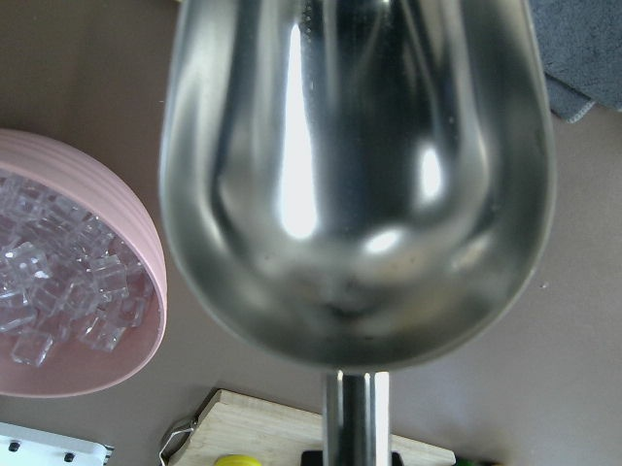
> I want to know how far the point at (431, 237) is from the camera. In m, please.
0.123 metres
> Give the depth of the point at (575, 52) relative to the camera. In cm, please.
27.9 centimetres
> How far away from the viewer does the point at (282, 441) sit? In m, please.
0.526 metres
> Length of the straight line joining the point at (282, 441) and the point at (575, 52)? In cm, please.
47.8 centimetres
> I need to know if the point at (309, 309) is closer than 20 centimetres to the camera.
Yes
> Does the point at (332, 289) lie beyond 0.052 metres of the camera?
Yes
